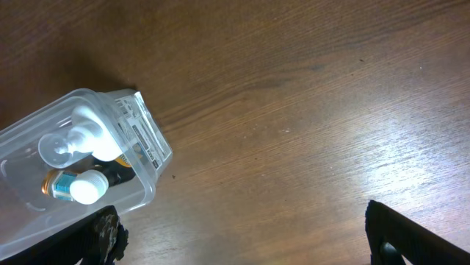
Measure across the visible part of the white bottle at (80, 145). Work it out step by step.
Real span ≈ 5.4 cm
Opposite edges: (55, 167), (104, 125)
Span in pixels = √((104 − 55)² + (167 − 125)²) = 65 px
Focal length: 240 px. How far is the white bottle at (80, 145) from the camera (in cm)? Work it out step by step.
Depth = focal length × real span / span in pixels = 240 × 5.4 / 65 = 19.9 cm
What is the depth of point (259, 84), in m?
0.297
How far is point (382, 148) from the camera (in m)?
0.305
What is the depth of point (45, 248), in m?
0.062
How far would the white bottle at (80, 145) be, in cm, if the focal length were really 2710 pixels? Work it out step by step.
Depth = focal length × real span / span in pixels = 2710 × 5.4 / 65 = 225.1 cm
